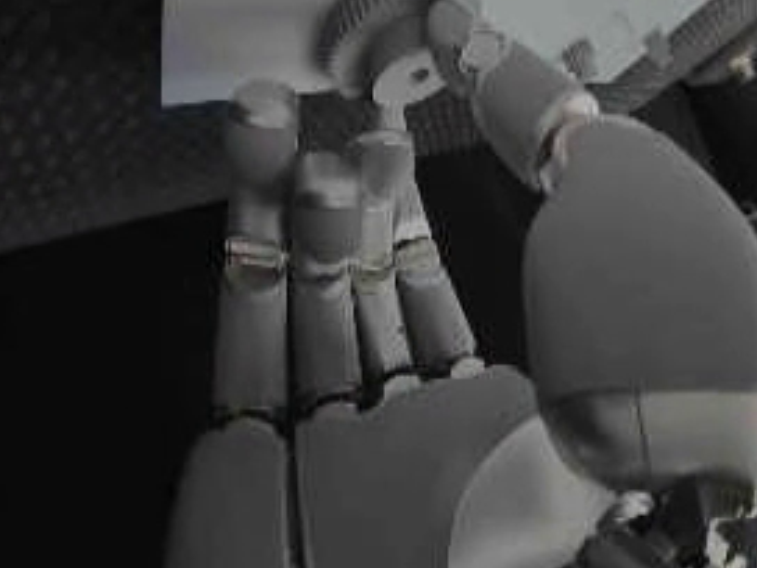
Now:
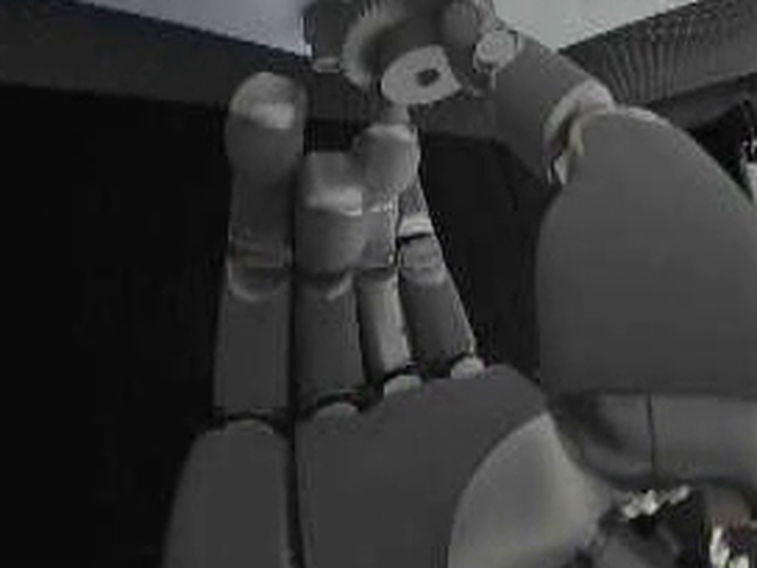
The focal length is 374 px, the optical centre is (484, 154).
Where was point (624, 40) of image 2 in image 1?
out of view
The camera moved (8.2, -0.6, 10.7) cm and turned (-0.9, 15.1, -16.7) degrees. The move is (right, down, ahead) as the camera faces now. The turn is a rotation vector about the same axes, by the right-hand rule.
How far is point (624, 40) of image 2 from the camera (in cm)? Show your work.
Same point in image 1: out of view, so can't triangulate
Depth by eye: about 29.2 cm
